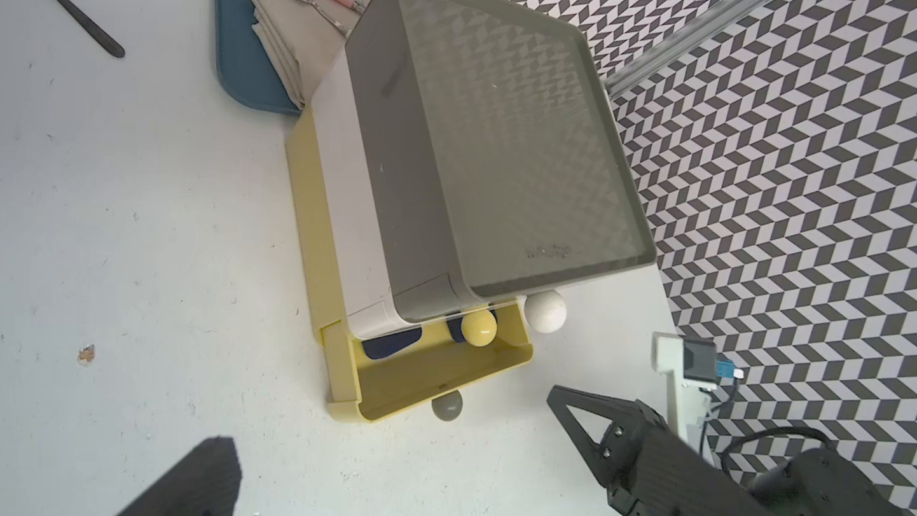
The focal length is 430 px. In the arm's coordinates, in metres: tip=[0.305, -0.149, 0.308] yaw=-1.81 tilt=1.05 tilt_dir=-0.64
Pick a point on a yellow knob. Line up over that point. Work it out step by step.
Yellow knob: pixel (486, 334)
Where the gripper would land: (194, 435)
Gap right in the image: about 0.188 m
Gap up in the image: about 0.070 m
Image right, in the arm's axes = (cos(yaw), sin(yaw)) = (cos(-1.81), sin(-1.81)) = (-0.237, -0.972)
Image up, in the arm's axes = (-sin(yaw), cos(yaw)) = (0.972, -0.237)
Move = gap right * image right + gap up * image up = 0.188 * (-0.237, -0.972) + 0.070 * (0.972, -0.237) = (0.023, -0.199) m
Target = tip + move = (0.305, -0.149) + (0.023, -0.199) = (0.328, -0.348) m
Length of the move = sqrt(0.023^2 + (-0.199)^2) = 0.200 m
Lined up to begin with (within 0.02 m)? 0.200 >= 0.02, so no
